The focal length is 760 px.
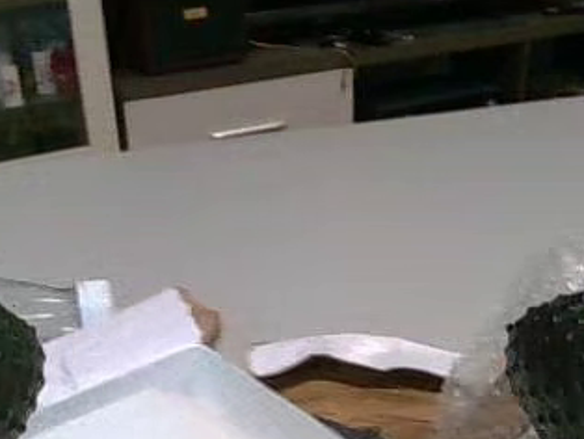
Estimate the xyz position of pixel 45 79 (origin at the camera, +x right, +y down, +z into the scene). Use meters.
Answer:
(-0.454, -0.258, 1.372)

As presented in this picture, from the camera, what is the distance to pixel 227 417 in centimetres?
23.5

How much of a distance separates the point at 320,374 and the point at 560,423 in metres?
0.192

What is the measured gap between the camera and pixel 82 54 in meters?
1.359

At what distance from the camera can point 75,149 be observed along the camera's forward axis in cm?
142.5

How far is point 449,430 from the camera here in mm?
231

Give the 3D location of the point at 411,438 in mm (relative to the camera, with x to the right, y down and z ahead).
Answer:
(40, 74, 255)

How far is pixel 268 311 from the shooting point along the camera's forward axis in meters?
0.358

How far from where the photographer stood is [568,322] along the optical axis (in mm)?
96

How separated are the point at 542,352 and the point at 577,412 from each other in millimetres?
11

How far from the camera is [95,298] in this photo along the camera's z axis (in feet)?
1.013

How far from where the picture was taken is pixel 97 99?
139.5 cm

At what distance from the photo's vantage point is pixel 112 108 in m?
1.410

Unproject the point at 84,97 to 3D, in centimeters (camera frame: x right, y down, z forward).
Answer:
(-38.5, -22.5, 138.6)

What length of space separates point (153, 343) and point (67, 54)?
1192 millimetres

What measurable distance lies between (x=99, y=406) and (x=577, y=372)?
18.3cm
